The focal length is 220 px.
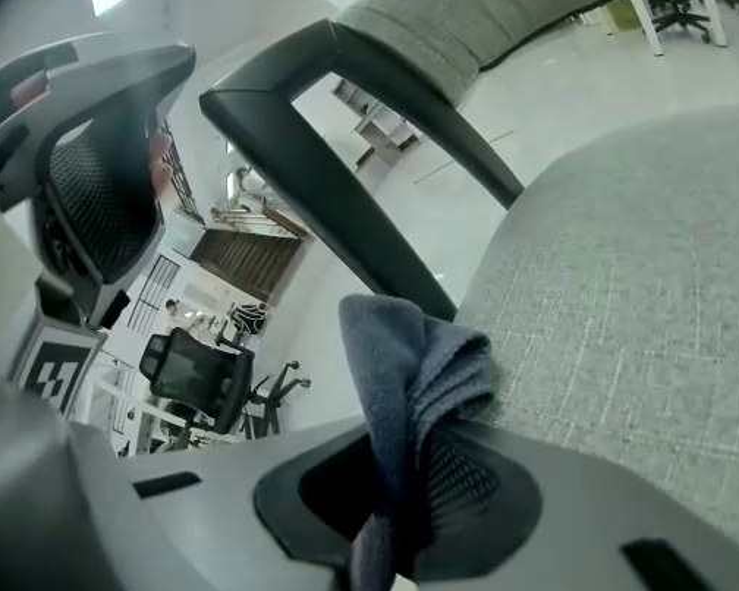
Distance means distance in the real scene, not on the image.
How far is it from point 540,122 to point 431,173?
0.905m

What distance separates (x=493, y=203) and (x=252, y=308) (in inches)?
105.67

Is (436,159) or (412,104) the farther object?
(436,159)

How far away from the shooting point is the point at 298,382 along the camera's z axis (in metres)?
1.385

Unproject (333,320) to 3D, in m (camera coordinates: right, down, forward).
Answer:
(-0.271, 0.185, 1.648)

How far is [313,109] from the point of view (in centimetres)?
278.6

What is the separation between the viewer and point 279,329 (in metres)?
2.245

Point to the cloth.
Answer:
(418, 371)

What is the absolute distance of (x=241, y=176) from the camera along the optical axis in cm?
309.0

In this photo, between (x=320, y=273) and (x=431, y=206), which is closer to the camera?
(x=431, y=206)

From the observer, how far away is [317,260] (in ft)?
7.867

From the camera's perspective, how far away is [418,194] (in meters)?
1.592

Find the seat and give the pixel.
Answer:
(660, 305)

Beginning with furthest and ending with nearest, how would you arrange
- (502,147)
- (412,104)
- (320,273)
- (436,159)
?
(320,273) → (436,159) → (502,147) → (412,104)

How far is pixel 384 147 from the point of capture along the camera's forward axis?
2742 millimetres

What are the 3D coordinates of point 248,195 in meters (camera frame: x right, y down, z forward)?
(-1.994, -1.614, 3.292)

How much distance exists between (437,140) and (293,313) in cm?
232.0

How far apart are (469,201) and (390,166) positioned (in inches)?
88.56

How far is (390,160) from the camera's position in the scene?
2.823 m
